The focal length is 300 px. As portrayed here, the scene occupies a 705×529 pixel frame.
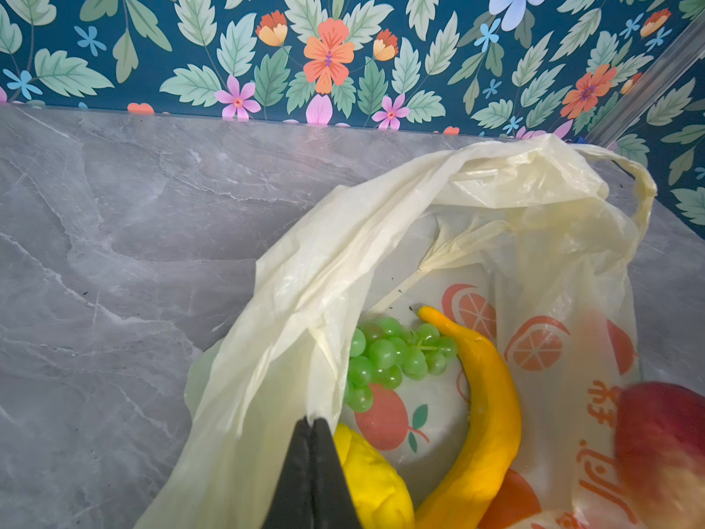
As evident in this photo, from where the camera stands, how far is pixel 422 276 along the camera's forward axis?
31.3cm

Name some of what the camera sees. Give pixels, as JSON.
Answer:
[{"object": "bag", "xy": [301, 294]}]

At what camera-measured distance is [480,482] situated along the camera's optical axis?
0.193 meters

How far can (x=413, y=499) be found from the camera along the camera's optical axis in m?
0.203

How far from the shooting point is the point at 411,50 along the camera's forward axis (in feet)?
1.447

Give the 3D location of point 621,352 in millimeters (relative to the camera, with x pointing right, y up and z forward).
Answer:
(166, -52, 209)

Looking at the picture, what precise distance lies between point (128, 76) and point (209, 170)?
0.571 feet

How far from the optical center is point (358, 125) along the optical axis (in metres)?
0.497

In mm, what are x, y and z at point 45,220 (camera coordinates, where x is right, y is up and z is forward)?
(-274, 38, 230)

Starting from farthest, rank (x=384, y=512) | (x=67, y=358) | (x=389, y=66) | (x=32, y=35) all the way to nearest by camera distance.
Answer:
(x=389, y=66) > (x=32, y=35) > (x=67, y=358) > (x=384, y=512)

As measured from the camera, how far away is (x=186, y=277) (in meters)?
0.240

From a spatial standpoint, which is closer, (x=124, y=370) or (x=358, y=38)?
(x=124, y=370)

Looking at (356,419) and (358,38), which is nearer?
(356,419)

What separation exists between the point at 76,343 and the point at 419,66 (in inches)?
20.49

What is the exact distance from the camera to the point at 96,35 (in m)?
0.307

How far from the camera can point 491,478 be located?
0.196m

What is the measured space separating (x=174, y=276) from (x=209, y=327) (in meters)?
0.056

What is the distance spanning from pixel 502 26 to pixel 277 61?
32.9 centimetres
